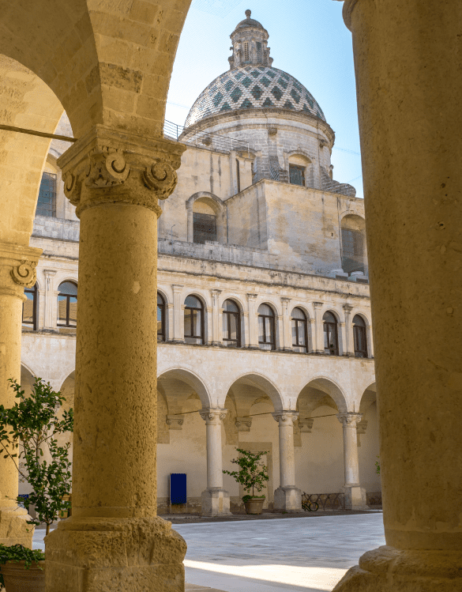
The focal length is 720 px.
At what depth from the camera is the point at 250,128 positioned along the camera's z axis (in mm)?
31859

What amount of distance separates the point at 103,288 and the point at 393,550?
2742 millimetres

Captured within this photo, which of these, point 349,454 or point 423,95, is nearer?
point 423,95

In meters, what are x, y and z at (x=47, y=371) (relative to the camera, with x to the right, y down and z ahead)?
(-4.86, 2.01, 18.95)

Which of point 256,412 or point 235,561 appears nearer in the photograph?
point 235,561

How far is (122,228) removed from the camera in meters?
4.48

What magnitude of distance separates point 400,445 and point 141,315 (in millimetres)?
2567

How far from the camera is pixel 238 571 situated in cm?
837

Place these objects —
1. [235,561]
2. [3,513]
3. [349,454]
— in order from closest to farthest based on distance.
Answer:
[3,513]
[235,561]
[349,454]

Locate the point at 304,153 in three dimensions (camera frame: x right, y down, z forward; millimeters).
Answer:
(3293, -6374, 32062)

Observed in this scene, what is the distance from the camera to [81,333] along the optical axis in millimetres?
4383

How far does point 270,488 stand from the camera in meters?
26.1

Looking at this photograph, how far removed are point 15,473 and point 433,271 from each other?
219 inches

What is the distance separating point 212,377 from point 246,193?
930 centimetres

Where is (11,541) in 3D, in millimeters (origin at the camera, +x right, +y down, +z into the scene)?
(-1979, 2207, 6445)

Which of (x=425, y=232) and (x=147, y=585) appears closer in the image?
(x=425, y=232)

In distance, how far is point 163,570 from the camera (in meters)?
4.05

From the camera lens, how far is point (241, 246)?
26.0m

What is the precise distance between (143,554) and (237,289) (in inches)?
730

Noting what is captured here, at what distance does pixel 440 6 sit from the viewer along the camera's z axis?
2.24 meters

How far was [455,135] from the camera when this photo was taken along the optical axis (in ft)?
7.06

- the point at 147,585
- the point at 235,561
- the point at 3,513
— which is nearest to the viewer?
the point at 147,585

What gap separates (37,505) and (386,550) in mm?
4060
